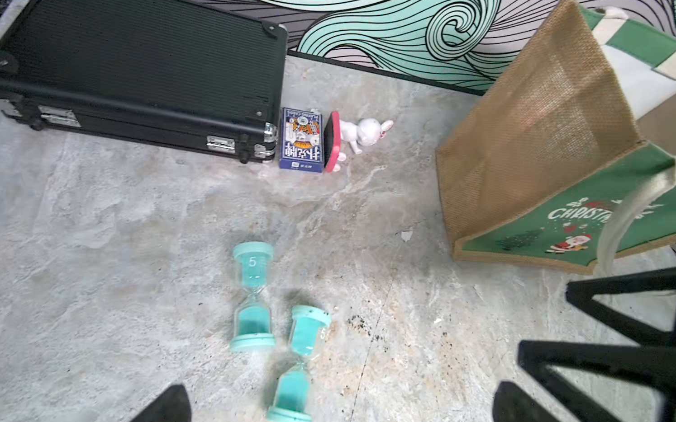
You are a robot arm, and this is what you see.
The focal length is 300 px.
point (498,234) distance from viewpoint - 0.387 m
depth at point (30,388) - 0.258 m
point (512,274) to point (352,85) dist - 0.383 m
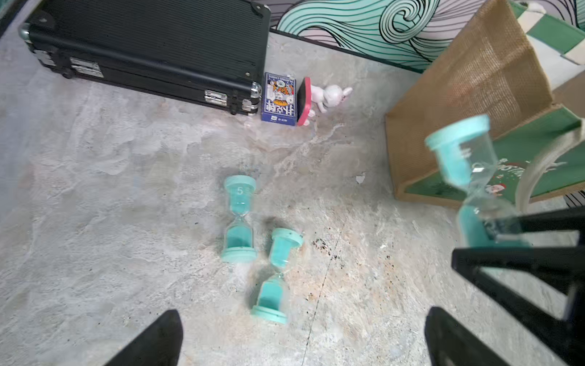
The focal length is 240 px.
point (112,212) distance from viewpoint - 0.312 m
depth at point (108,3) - 0.357 m
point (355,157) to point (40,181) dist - 0.441 m
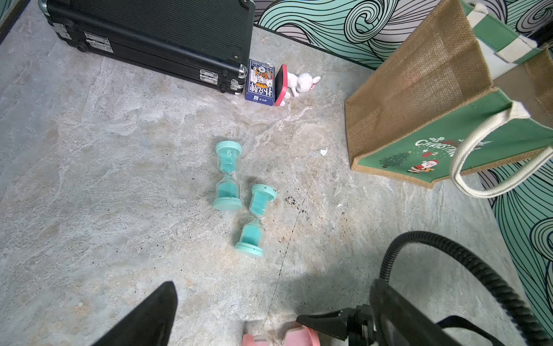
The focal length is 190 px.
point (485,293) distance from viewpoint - 0.439 m
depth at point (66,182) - 0.262 m
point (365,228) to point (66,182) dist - 0.495 m
